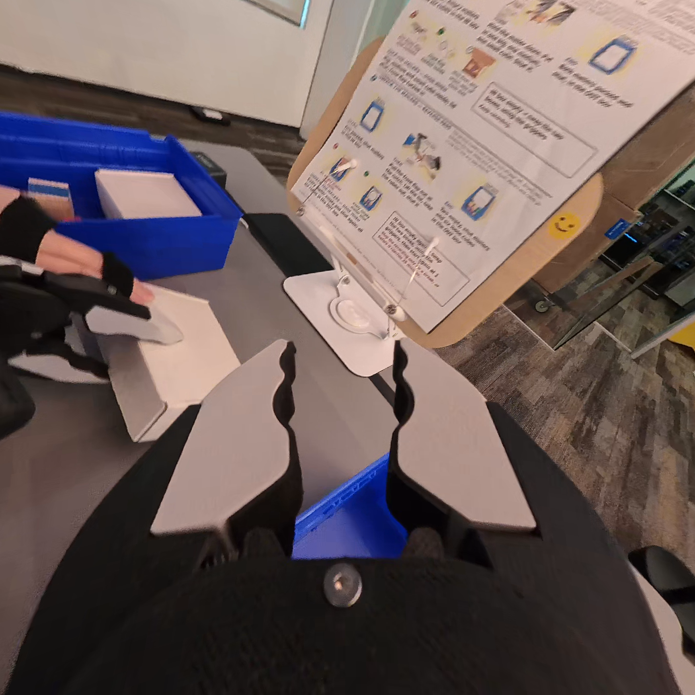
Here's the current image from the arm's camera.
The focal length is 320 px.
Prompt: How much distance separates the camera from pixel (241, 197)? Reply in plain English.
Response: Somewhere near 0.68m.

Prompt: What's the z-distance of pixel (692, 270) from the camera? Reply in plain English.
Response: It's about 4.78m away.

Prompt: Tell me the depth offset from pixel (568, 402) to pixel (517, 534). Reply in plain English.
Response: That's about -2.05m.

